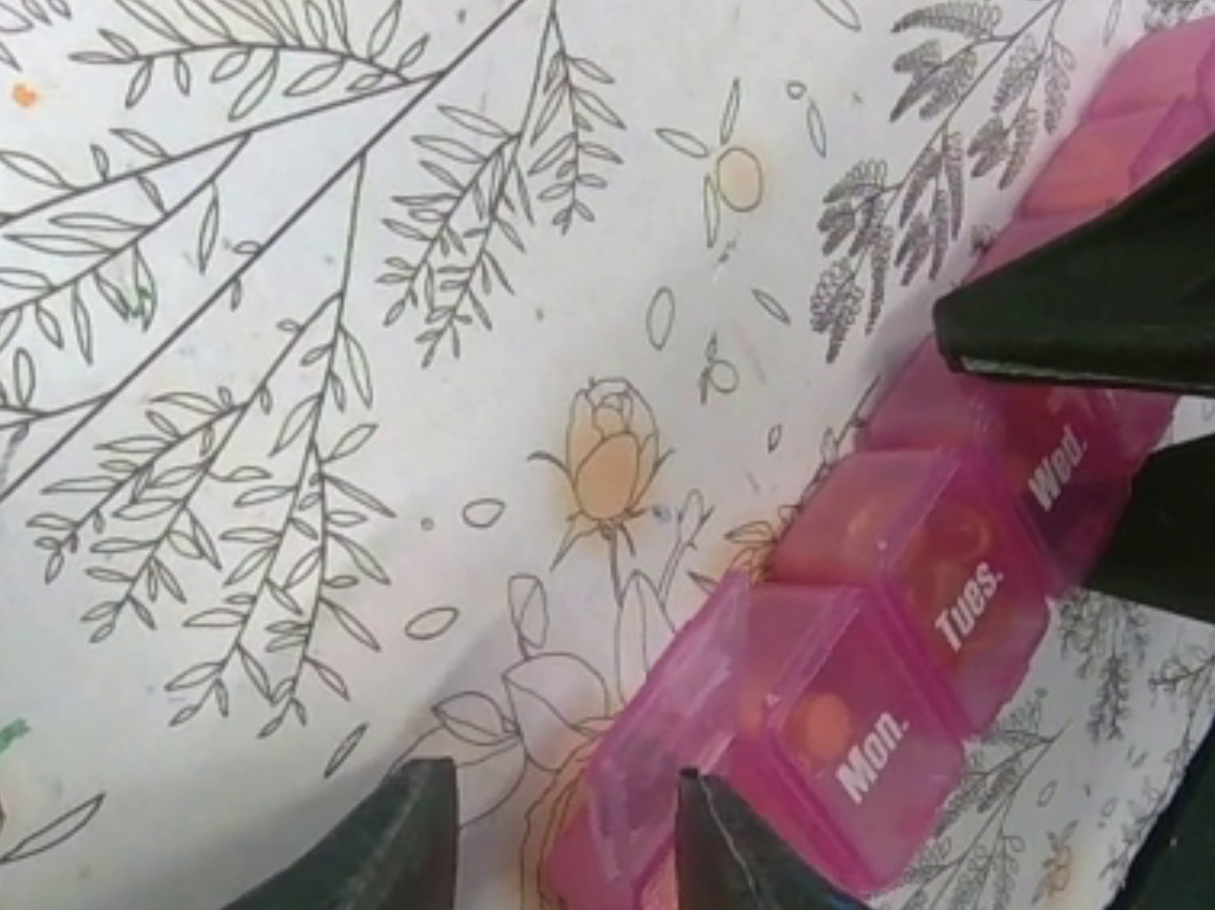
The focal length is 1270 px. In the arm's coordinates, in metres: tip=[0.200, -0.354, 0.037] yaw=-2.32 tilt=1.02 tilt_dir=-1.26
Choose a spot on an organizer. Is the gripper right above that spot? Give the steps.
Organizer: pixel (859, 715)
Where the gripper would land: (486, 781)
Gap right in the picture ≈ 0.044 m
Gap up in the picture ≈ 0.008 m
Picture right, in the arm's axes = (cos(yaw), sin(yaw)) = (cos(-2.32), sin(-2.32)) = (-0.681, -0.732)
Picture up, in the arm's axes = (-sin(yaw), cos(yaw)) = (0.732, -0.681)
Move = gap right × picture right + gap up × picture up = 0.044 × (-0.681, -0.732) + 0.008 × (0.732, -0.681) = (-0.024, -0.038) m
Goal = tip + move = (0.200, -0.354) + (-0.024, -0.038) = (0.176, -0.392) m
Distance to move = √((-0.024)² + (-0.038)²) = 0.045 m
Lined up (within 0.02 m)? 0.045 ≥ 0.02, so no
